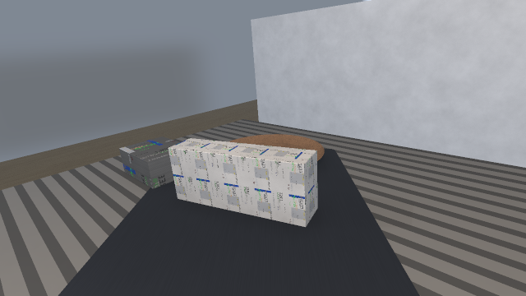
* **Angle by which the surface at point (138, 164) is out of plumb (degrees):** 0
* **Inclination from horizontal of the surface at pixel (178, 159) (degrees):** 90
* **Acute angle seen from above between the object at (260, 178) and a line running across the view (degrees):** 27
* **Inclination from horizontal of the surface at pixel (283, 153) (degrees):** 0
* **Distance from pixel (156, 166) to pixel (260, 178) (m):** 0.251
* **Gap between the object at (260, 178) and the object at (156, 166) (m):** 0.060
